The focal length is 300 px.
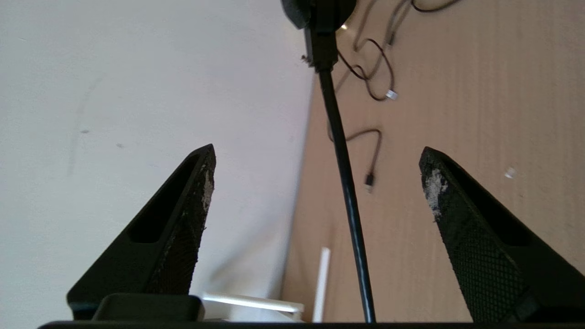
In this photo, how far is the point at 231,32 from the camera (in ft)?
1.844

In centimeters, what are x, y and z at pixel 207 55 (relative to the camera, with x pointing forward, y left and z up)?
(53.3, 14.9, 20.5)

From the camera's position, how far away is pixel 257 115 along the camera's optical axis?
575mm

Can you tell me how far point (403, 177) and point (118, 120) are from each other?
0.425 metres

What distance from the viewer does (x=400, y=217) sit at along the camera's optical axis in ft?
1.320

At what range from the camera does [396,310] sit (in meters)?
0.374

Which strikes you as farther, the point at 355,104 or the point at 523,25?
the point at 355,104

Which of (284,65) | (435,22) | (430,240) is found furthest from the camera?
(284,65)

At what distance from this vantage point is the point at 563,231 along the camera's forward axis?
26.5 centimetres

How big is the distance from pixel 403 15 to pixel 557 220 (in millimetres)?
372

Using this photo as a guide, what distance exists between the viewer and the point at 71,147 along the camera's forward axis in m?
0.415

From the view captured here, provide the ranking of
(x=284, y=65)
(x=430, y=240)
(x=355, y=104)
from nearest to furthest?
(x=430, y=240) → (x=355, y=104) → (x=284, y=65)

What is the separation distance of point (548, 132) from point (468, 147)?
7.5cm

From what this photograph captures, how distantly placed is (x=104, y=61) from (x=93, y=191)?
0.195 m

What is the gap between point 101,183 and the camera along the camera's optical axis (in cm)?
42.9

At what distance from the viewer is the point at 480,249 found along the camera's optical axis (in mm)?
83

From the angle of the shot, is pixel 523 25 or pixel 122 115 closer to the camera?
pixel 523 25

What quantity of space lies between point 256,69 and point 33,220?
0.422m

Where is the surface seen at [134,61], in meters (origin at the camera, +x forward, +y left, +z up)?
(0.469, 0.246, 0.171)

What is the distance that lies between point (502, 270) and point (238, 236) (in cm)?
48.8

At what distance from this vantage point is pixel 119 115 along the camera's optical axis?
45.0cm

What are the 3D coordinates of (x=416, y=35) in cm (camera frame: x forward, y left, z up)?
(45.6, -19.2, 20.7)
